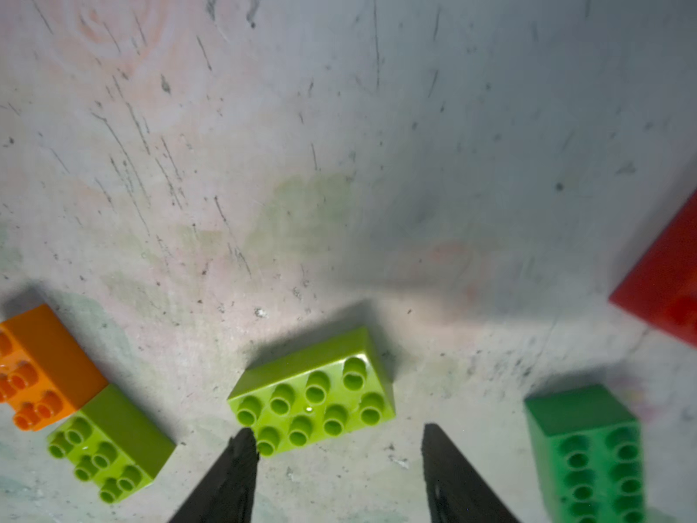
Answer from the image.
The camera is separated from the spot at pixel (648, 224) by 10.9 cm.
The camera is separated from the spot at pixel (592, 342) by 12.3 cm.
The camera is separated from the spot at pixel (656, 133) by 10.1 cm.
